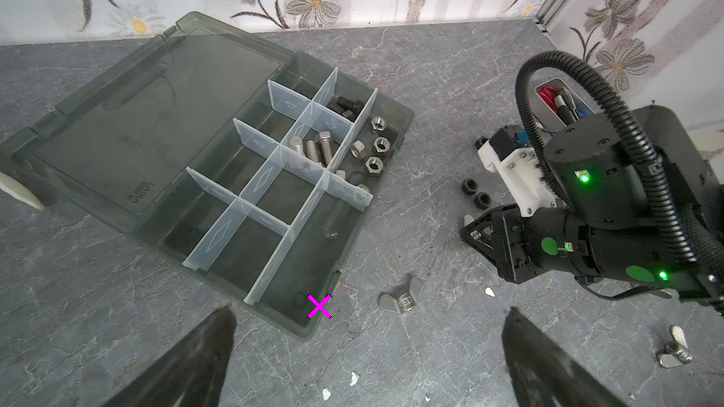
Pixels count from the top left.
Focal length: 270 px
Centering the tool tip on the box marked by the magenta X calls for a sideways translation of 45 millimetres left.
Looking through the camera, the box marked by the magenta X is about 267 millimetres away.
